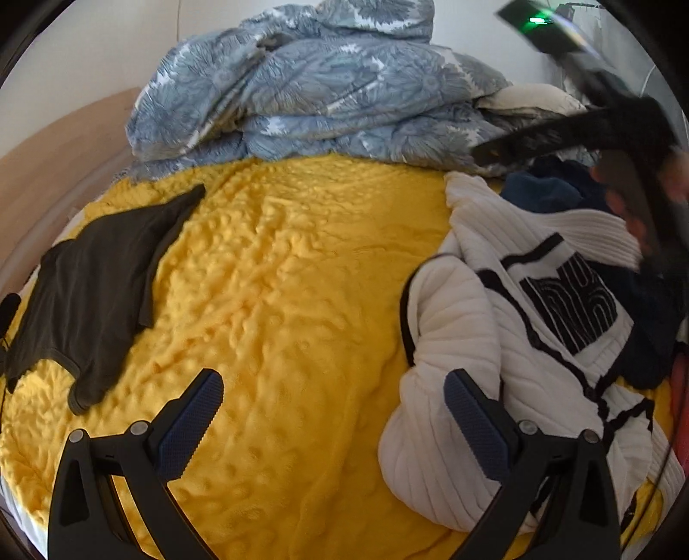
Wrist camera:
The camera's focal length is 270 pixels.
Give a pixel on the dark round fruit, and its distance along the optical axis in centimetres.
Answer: This photo doesn't show any dark round fruit.
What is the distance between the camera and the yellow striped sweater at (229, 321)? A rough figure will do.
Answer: The camera can't see the yellow striped sweater from here.
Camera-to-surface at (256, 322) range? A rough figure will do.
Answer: Approximately 20 cm.
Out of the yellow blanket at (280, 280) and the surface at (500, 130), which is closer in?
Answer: I'd say the yellow blanket at (280, 280).
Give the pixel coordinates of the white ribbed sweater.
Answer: (495, 328)
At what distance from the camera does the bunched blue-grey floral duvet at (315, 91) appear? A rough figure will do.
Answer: 30 cm from the camera.
